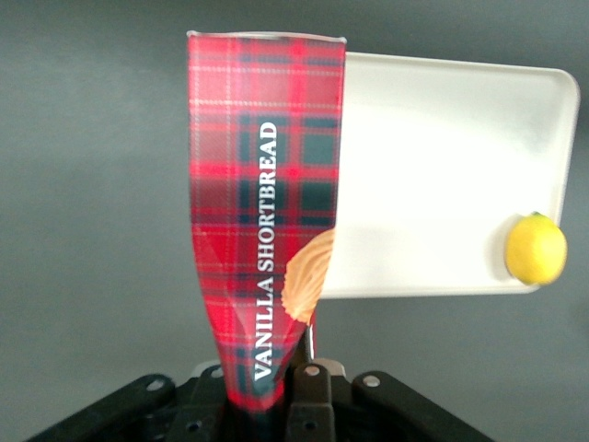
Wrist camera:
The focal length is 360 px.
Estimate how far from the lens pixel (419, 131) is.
approximately 15.9 inches
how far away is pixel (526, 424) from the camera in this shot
approximately 19.8 inches
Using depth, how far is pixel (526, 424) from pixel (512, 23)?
approximately 20.7 inches
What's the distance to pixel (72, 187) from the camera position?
approximately 14.4 inches
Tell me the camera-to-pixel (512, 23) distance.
approximately 15.7 inches
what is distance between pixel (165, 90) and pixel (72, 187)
approximately 5.4 inches
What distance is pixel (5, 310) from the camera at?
approximately 14.9 inches
